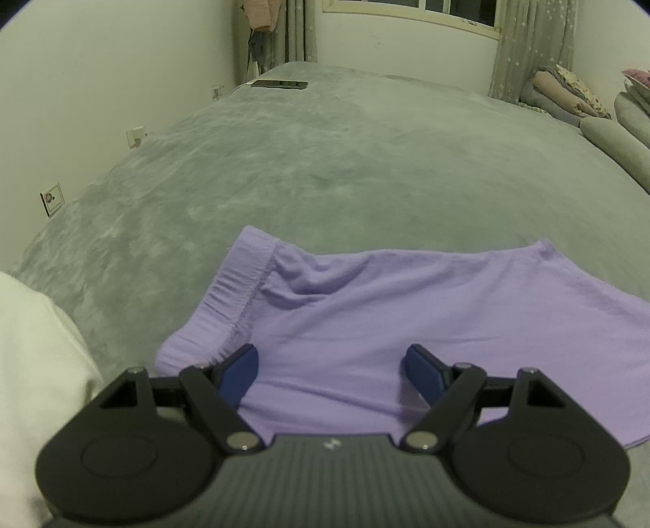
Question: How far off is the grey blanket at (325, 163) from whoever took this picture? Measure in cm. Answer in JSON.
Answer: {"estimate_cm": 33.7}

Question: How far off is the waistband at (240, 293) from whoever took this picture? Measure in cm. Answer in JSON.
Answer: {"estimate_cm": 15.8}

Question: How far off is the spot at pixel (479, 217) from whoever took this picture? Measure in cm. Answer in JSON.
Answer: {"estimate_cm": 27.8}

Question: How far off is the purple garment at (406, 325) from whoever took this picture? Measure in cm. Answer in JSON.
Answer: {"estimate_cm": 17.2}

